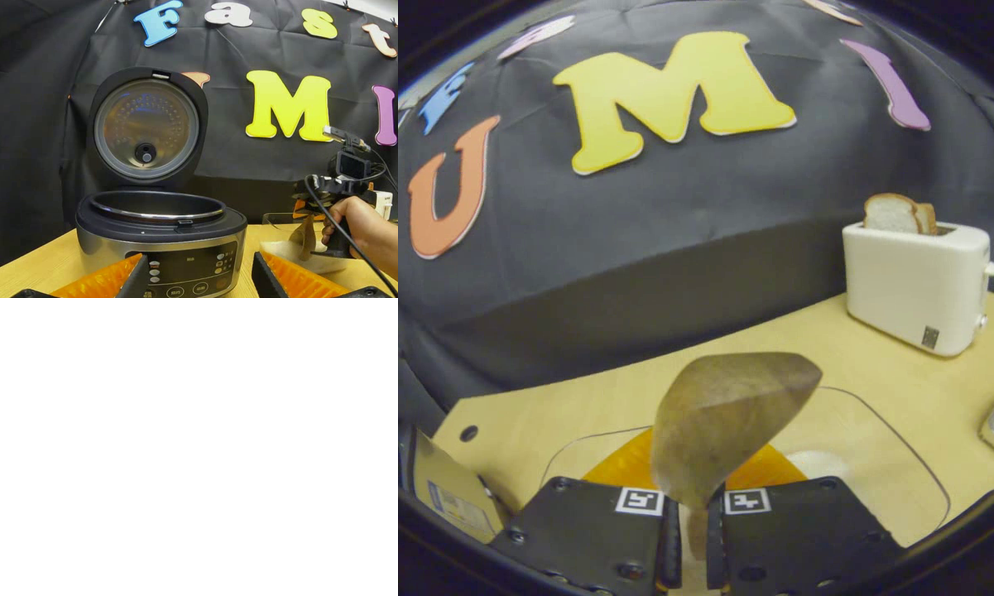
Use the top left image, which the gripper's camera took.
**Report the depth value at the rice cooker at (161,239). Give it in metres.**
approx. 0.164 metres

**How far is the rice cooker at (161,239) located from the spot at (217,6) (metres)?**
approx. 1.120 metres

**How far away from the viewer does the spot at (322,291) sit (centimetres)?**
approx. 6.9 centimetres

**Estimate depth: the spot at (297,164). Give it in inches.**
approx. 26.7 inches

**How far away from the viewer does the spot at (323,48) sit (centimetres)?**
approx. 72.2 centimetres

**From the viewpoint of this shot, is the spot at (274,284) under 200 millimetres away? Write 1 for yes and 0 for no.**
1

